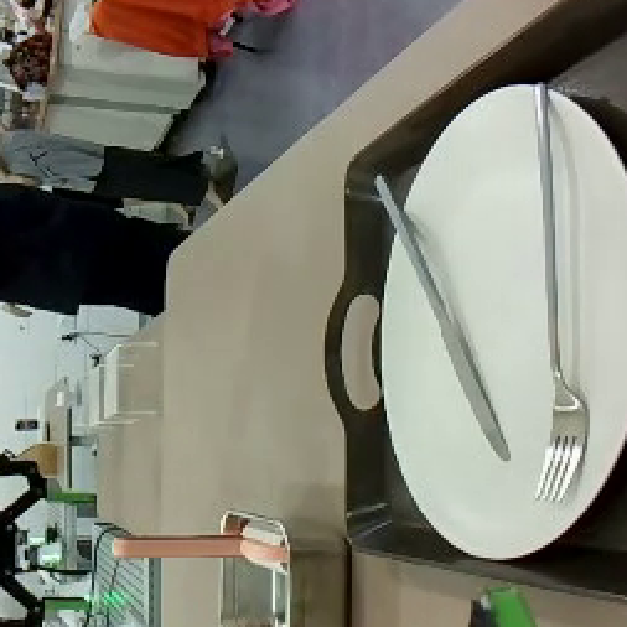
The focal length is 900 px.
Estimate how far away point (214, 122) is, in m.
4.291
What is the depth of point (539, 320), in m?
0.455
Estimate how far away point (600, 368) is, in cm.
40.4
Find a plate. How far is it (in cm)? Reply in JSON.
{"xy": [472, 204], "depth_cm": 52.1}
